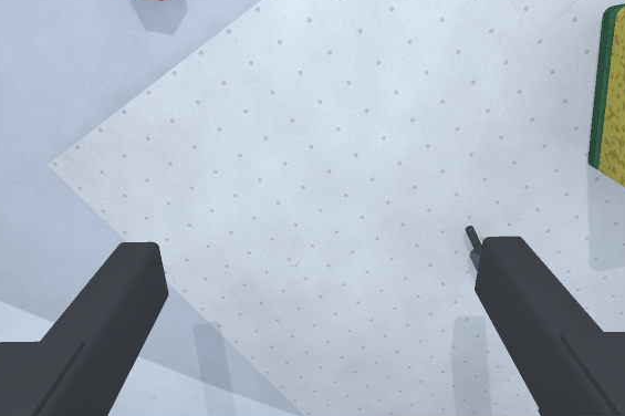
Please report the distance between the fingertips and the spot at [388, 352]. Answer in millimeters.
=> 98 mm.
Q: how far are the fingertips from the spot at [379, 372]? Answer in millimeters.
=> 108 mm.
